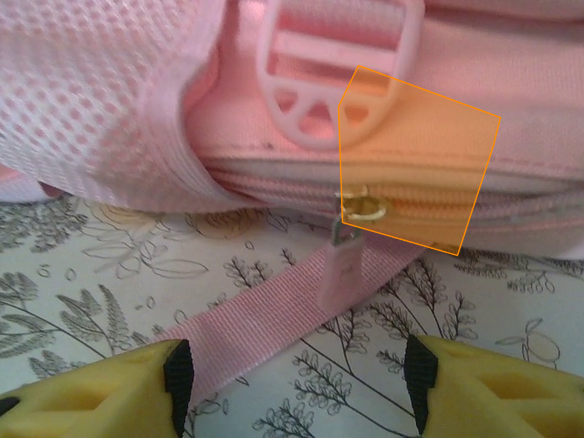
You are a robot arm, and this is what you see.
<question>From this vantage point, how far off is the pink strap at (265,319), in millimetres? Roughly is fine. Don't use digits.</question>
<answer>one hundred sixteen millimetres</answer>
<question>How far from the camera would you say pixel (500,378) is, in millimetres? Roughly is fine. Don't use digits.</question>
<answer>seventy-one millimetres</answer>
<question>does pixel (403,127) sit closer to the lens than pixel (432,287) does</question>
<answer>yes</answer>
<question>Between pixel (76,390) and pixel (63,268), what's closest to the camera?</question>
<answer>pixel (76,390)</answer>
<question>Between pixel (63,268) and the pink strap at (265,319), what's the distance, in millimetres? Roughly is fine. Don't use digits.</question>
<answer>seventy-nine millimetres</answer>
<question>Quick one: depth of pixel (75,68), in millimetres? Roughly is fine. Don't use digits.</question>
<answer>seventy-seven millimetres</answer>
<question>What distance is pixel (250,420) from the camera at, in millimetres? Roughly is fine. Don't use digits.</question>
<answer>ninety-six millimetres</answer>
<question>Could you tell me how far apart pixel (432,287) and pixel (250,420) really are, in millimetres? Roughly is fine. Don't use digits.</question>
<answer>seventy-three millimetres</answer>
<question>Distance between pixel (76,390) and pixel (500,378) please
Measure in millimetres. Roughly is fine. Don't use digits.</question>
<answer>eighty-four millimetres</answer>
